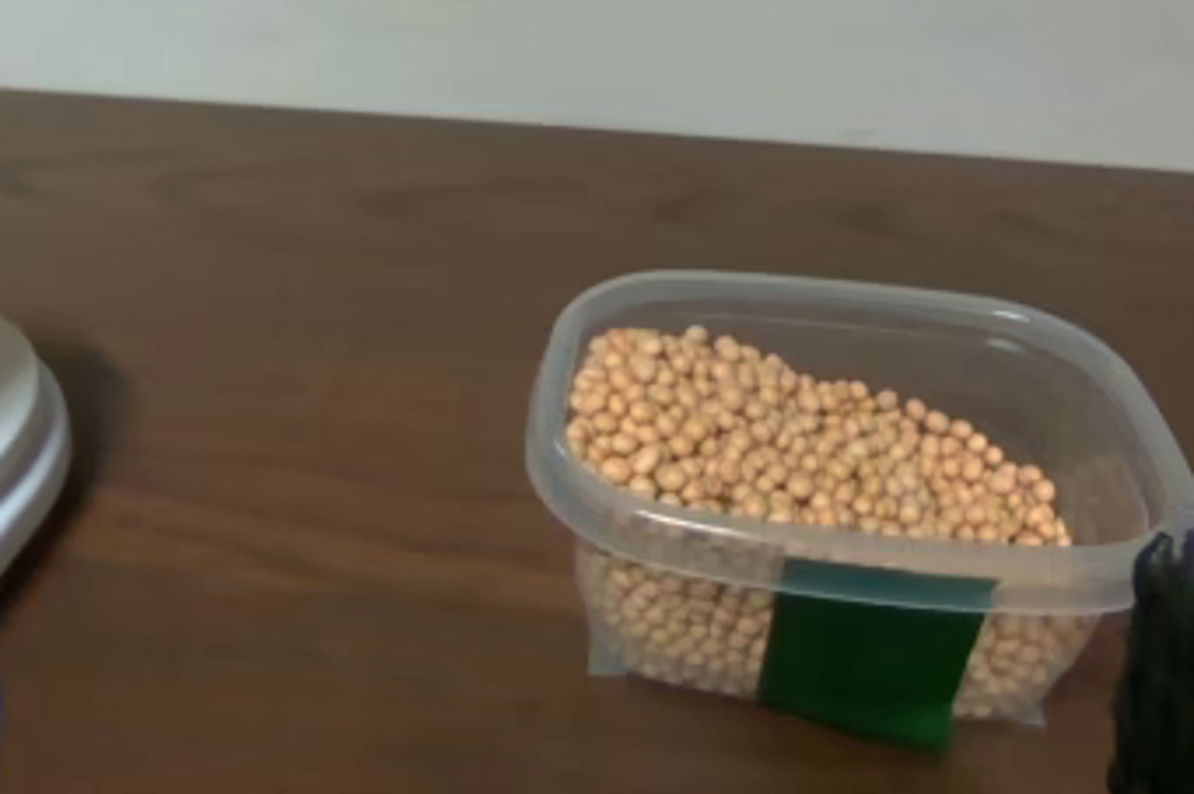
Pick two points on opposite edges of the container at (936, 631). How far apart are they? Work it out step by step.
Real size ≈ 12.1 cm
Edges: (826, 719), (888, 289)
Apparent size = √((888 - 826)² + (719 - 289)²) = 434 px
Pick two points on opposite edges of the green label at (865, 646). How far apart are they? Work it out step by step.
Real size ≈ 4.5 cm
Edges: (773, 628), (965, 667)
Apparent size = √((965 - 773)² + (667 - 628)²) = 196 px
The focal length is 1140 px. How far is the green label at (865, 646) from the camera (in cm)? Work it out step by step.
Distance = focal length × real size / apparent size = 1140 × 4.5 / 196 = 26.2 cm
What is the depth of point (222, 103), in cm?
63.4
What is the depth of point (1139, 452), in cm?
27.4
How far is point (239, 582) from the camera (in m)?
0.327
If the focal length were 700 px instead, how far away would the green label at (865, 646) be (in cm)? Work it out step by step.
Distance = focal length × real size / apparent size = 700 × 4.5 / 196 = 16.1 cm
